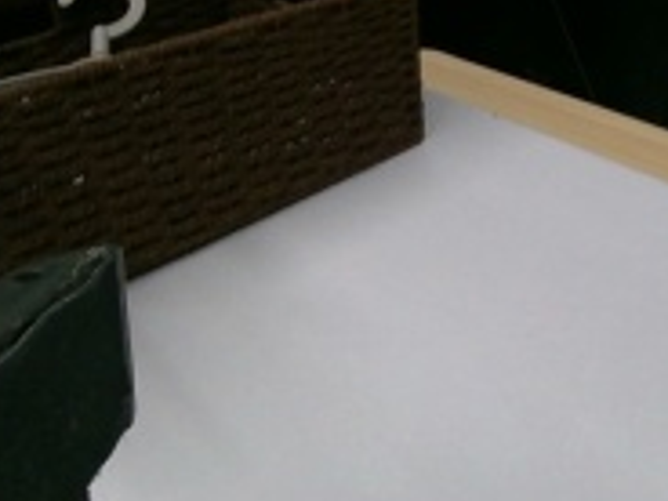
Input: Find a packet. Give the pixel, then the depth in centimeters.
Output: I don't see a packet.
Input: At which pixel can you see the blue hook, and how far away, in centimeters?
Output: I can't find the blue hook in this picture.
Input: Find the hook and give the pixel.
Output: (136, 9)
